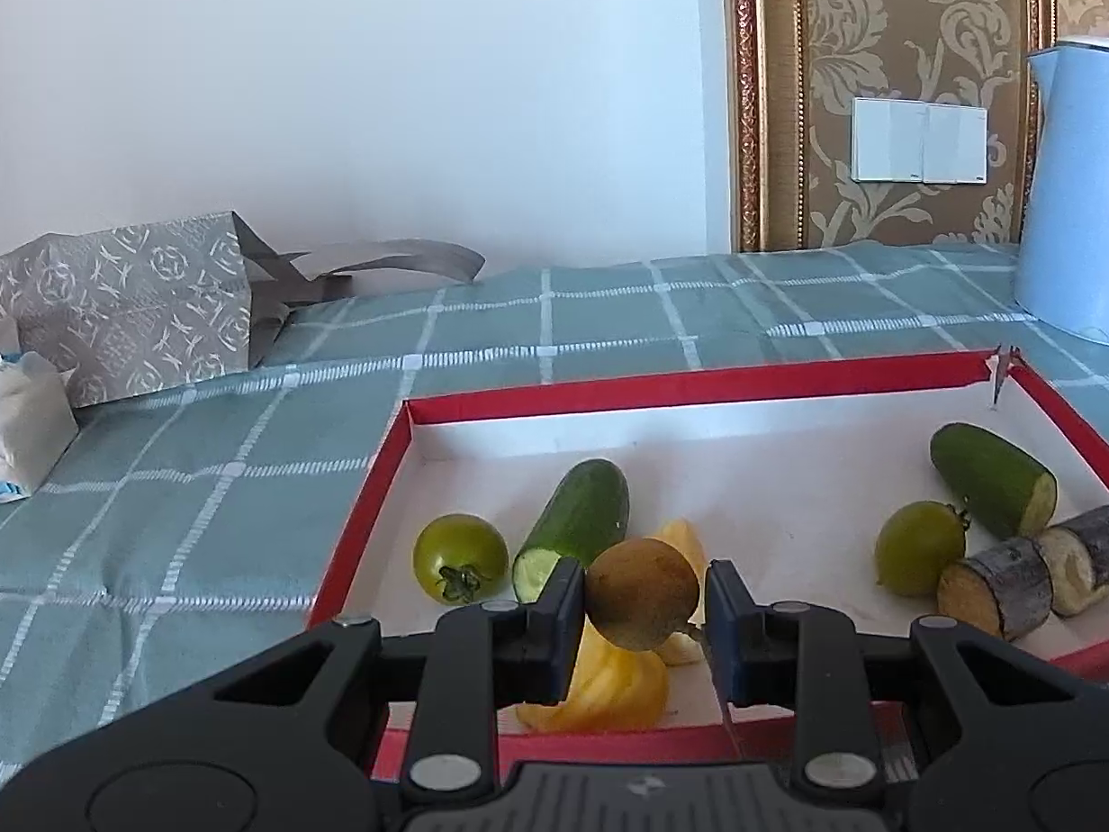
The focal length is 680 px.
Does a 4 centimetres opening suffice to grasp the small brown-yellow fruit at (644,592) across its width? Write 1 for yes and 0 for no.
1
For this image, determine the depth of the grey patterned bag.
Roughly 38.9 centimetres.
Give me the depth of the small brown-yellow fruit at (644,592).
I'd estimate 13.7 centimetres.
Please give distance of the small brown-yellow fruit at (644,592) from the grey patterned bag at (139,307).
The distance is about 46.4 centimetres.
